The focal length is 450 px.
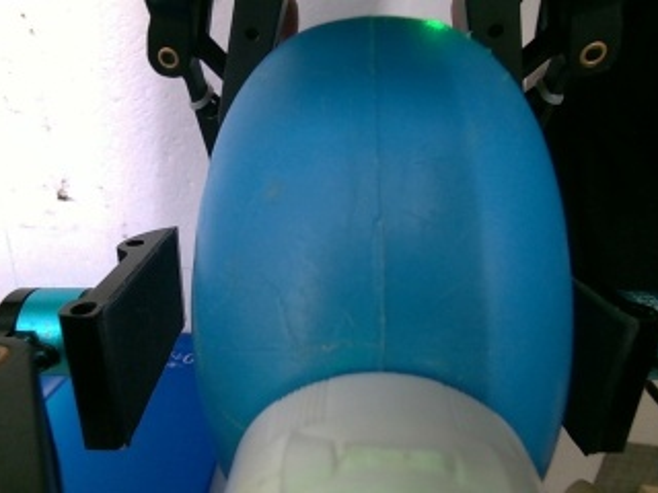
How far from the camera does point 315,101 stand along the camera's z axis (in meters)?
0.061

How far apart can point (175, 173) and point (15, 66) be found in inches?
4.05

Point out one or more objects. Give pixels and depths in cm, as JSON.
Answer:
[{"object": "bottle", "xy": [381, 268], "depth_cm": 5.6}]

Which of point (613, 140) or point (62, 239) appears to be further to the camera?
point (613, 140)

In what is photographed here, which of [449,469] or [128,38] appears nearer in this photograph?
[449,469]

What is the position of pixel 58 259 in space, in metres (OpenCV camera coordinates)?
(-0.170, 0.008, 0.267)

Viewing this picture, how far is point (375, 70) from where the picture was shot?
6.2 centimetres

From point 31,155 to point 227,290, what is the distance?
9.96 inches

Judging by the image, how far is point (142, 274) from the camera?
0.085 meters

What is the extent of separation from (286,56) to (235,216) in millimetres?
26

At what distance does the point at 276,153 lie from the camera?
6.0cm

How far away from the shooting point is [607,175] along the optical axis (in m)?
0.330

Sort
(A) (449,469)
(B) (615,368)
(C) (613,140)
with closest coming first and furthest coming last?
(A) (449,469) → (B) (615,368) → (C) (613,140)

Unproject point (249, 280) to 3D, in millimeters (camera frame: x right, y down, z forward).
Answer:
(-10, 4, 58)

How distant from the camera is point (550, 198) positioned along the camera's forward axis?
0.207ft

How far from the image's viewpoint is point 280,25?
10.6cm

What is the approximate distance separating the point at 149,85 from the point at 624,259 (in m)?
0.334

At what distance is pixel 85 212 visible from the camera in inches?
10.17
